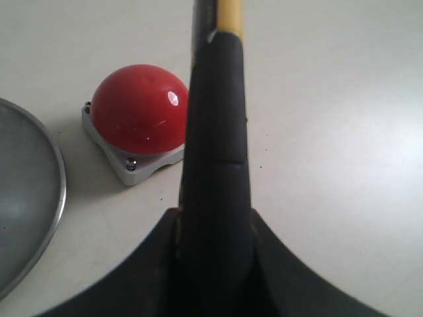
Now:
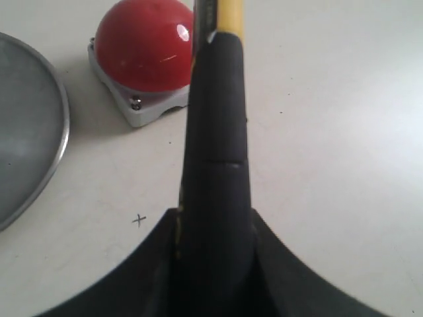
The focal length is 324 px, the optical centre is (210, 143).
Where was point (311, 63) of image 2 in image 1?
[285, 118]
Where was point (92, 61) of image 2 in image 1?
[87, 123]
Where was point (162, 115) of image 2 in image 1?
[153, 173]
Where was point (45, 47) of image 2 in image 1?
[38, 110]
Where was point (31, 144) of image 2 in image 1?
[26, 207]
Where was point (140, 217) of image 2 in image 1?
hidden
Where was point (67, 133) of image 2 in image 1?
[64, 194]
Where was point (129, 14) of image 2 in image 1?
[126, 85]
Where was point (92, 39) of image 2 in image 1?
[87, 103]
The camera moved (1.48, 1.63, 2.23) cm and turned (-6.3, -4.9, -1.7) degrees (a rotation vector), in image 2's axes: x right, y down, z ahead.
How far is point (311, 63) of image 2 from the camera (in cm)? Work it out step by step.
Match in image 1: (285, 118)
Lens distortion: small
Corrected for the turn = (285, 118) rotated by (6.3, 4.9, 1.7) degrees = (317, 83)
Parallax in y = 83 - 63 = 20 px
Pixels from centre = 83 - 143 = -60 px
Depth = (focal length * move down - pixels from centre * move ahead) / parallax = (324 * 1.63 - (-60) * 2.23) / 20 = (528.12 - (-133.8)) / 20 = 661.92 / 20 = 33.1 cm
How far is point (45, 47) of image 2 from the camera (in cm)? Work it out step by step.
Match in image 1: (38, 110)
Lens distortion: small
Corrected for the turn = (38, 110) rotated by (6.3, 4.9, 1.7) degrees = (71, 71)
Parallax in x = 71 - 45 = 26 px
Pixels from centre = 71 - 210 = -139 px
Depth = (focal length * move right - pixels from centre * move ahead) / parallax = (324 * 1.48 - (-139) * 2.23) / 26 = (479.52 - (-309.97)) / 26 = 789.49 / 26 = 30.4 cm
